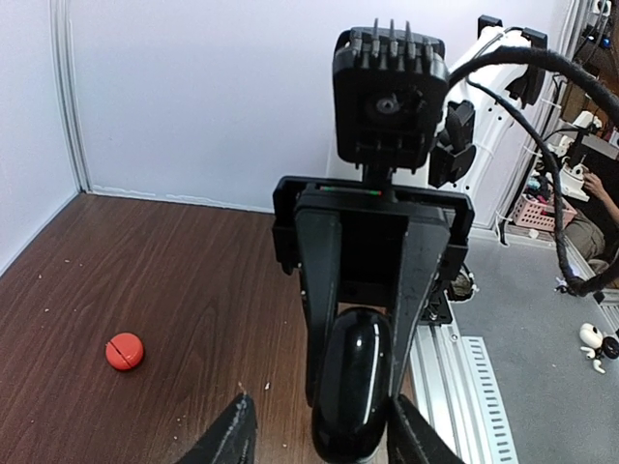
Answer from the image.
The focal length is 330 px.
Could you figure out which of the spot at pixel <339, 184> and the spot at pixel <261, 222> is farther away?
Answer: spot at pixel <261, 222>
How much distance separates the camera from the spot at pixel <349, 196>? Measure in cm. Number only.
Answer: 14.7
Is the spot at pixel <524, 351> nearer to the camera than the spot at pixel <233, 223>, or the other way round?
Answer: spot at pixel <524, 351>
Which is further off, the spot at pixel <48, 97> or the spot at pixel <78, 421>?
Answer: spot at pixel <48, 97>
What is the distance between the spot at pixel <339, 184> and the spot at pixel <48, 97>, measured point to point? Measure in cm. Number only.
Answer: 71.7
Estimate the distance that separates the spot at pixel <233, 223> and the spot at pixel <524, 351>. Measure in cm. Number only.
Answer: 55.8
